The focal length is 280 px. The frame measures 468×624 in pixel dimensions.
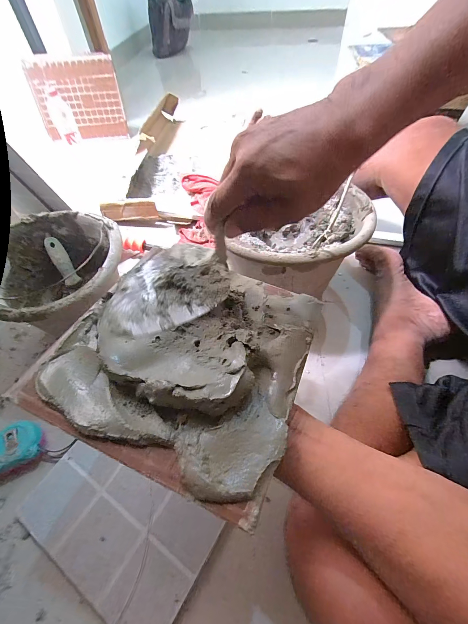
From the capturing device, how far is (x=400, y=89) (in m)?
0.20

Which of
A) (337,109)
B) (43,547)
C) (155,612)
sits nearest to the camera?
(337,109)

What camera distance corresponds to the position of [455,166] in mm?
445

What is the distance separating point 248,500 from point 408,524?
0.416ft

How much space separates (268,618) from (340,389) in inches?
11.99

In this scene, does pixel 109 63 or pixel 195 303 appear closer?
pixel 195 303

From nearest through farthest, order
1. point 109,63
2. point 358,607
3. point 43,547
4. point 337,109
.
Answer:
point 337,109, point 358,607, point 43,547, point 109,63

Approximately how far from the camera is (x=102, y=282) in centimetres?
43.2

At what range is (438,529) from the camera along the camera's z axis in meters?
0.21

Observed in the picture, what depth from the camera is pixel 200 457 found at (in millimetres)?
226

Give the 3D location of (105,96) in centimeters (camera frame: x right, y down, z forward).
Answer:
(-47.5, -79.4, 101.9)

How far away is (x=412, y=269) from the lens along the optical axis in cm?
54.6

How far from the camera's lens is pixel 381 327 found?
1.632 feet

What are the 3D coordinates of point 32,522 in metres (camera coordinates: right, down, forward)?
(-0.277, 0.288, 0.379)

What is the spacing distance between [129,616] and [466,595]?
1.129 feet

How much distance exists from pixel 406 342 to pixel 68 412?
48.3cm

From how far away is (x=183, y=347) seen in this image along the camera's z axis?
0.902 feet

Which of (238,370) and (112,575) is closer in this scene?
(238,370)

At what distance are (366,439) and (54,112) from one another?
47.37 inches

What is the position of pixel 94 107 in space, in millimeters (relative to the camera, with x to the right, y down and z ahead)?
(-523, -768, 1040)

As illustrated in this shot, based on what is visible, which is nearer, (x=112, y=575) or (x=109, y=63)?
(x=112, y=575)

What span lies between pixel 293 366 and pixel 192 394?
0.11 meters

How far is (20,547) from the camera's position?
1.193ft
